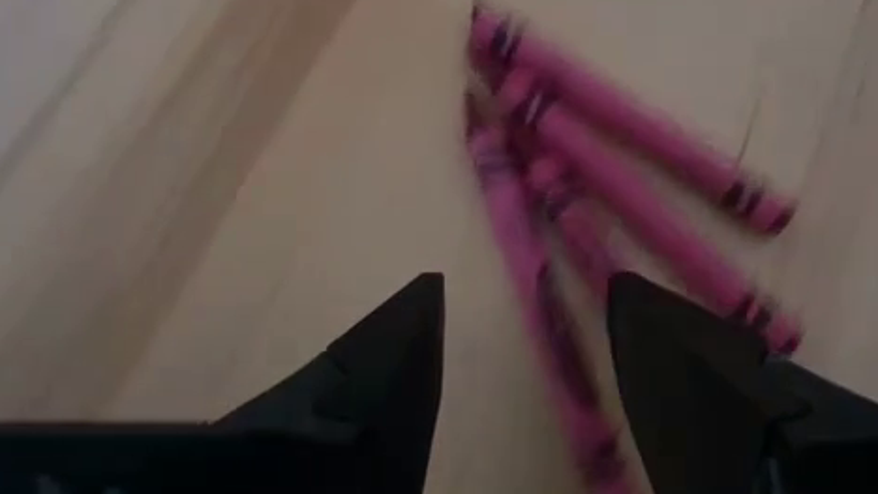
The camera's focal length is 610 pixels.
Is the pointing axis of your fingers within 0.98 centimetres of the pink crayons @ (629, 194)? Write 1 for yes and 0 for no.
0
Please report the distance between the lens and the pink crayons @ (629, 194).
Approx. 12.7 centimetres
